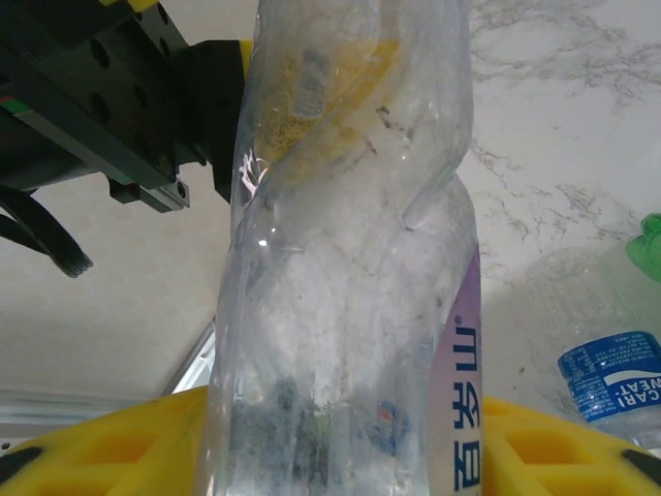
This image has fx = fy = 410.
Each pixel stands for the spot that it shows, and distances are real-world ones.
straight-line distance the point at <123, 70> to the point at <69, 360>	0.582 meters.
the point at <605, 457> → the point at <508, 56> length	0.524 meters.
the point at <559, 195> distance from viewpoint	0.386 meters.
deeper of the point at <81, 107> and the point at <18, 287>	The point at <18, 287>.
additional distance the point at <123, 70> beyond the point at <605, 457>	0.041 meters.
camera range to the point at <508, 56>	0.481 meters.
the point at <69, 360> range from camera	0.556 meters.
